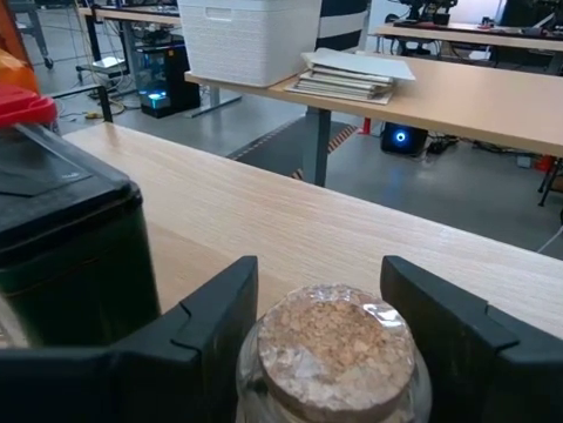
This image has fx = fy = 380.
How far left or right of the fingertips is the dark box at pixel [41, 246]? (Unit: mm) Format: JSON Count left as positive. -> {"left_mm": 53}
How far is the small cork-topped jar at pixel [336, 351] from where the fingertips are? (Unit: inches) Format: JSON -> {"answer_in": 1.6}
